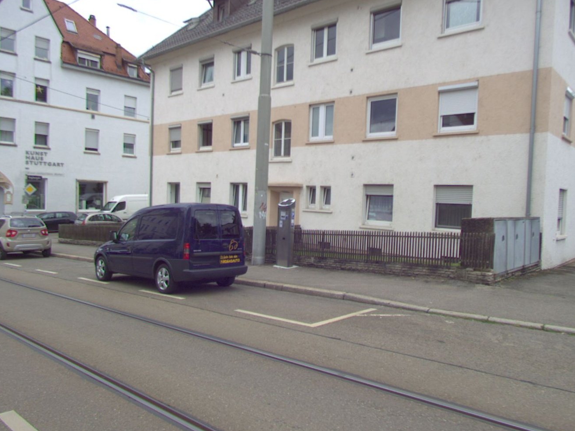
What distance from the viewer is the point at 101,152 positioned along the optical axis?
3665 centimetres

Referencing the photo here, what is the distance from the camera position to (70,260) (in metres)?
16.2

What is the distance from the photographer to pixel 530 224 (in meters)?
10.2

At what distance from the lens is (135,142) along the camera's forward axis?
3863 centimetres

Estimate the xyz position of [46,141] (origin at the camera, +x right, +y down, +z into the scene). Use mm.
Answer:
(-18409, -5554, 33935)

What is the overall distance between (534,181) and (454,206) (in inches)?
90.7

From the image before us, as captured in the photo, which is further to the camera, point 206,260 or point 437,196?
point 437,196

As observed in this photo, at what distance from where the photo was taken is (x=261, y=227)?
39.2 ft

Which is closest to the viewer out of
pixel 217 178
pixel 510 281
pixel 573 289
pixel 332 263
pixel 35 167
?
pixel 573 289

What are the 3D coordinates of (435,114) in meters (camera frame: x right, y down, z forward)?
(4.47, -2.97, 13.09)

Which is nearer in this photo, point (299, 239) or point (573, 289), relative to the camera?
point (573, 289)

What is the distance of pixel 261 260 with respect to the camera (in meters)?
11.9

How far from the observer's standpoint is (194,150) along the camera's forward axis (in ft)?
70.1

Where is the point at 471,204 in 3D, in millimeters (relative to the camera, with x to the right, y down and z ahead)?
(5354, -308, 12578)

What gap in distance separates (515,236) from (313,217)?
7990mm

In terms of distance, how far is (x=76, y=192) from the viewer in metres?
33.9

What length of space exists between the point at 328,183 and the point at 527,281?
26.4 ft

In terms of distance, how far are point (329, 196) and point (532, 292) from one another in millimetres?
9415

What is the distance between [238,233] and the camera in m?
9.14

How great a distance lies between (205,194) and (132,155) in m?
20.2

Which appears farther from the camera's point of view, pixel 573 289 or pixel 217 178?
pixel 217 178

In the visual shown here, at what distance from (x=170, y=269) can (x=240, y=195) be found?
1111 cm

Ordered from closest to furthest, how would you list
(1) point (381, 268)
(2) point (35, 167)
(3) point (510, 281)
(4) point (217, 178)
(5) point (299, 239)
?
1. (3) point (510, 281)
2. (1) point (381, 268)
3. (5) point (299, 239)
4. (4) point (217, 178)
5. (2) point (35, 167)
